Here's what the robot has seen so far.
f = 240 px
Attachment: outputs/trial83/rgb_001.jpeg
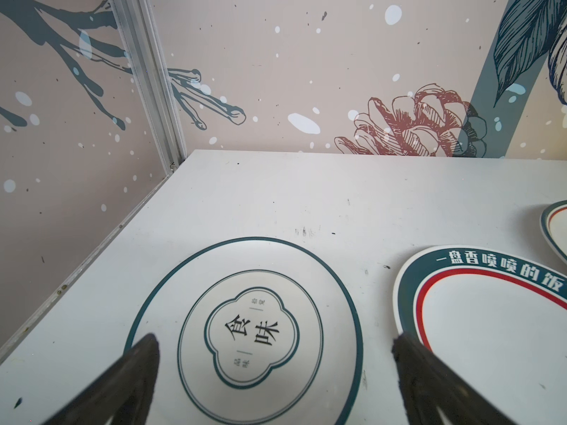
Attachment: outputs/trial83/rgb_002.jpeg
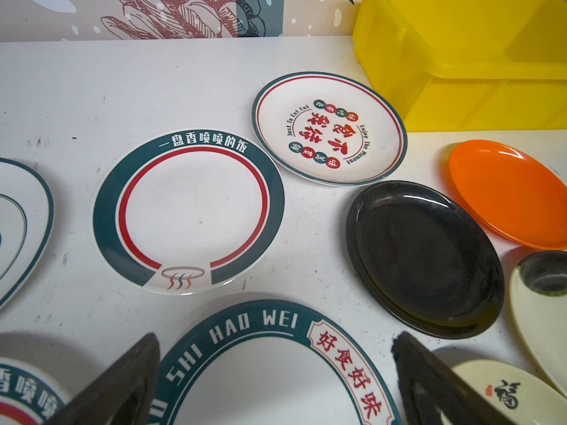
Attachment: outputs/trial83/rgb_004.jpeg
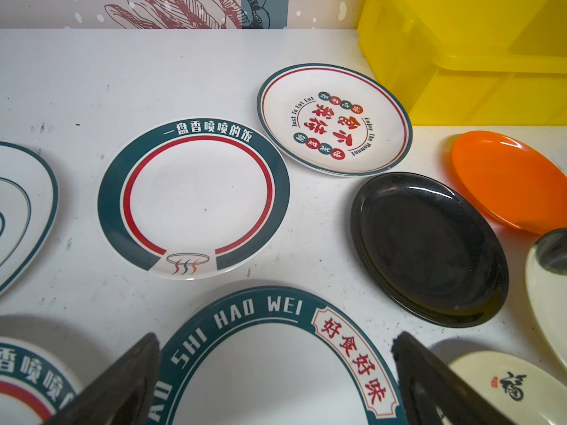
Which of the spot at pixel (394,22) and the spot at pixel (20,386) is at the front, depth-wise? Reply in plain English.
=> Comparing how far the spot at pixel (394,22) and the spot at pixel (20,386) are from the camera, the nearer is the spot at pixel (20,386).
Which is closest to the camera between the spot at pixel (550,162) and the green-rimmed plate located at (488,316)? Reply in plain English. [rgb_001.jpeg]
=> The spot at pixel (550,162) and the green-rimmed plate located at (488,316) differ in depth, and the closer of them is the green-rimmed plate located at (488,316).
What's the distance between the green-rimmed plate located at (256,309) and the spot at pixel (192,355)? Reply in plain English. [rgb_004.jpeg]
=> The segment joining the green-rimmed plate located at (256,309) and the spot at pixel (192,355) has a length of 5.3 cm.
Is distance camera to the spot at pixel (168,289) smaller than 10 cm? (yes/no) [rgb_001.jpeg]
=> No
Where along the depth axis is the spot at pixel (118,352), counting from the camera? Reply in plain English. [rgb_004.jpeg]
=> The spot at pixel (118,352) is at a depth of 17.1 cm.
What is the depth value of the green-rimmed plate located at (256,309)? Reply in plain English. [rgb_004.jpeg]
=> The z-distance from the camera to the green-rimmed plate located at (256,309) is 18.9 cm.
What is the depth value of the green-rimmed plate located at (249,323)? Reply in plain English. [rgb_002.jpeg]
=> The green-rimmed plate located at (249,323) is at a depth of 18.9 cm.
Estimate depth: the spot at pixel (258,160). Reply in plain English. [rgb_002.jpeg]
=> The camera is separated from the spot at pixel (258,160) by 26.9 cm.
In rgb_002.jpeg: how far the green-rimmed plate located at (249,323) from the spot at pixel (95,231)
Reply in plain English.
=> The distance separating the green-rimmed plate located at (249,323) and the spot at pixel (95,231) is roughly 15.0 cm.
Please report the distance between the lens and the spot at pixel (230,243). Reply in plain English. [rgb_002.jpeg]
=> Along the camera's viewing axis, the spot at pixel (230,243) is 22.6 cm out.
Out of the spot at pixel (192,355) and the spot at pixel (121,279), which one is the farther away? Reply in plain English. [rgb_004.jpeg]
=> Between the spot at pixel (192,355) and the spot at pixel (121,279), the object deeper in the scene is the spot at pixel (121,279).
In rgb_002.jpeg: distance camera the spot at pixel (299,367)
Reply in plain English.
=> The camera is separated from the spot at pixel (299,367) by 18.4 cm.
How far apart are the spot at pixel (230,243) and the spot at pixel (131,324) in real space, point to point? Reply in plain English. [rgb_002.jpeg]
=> The real-world distance between the spot at pixel (230,243) and the spot at pixel (131,324) is approximately 9.8 cm.
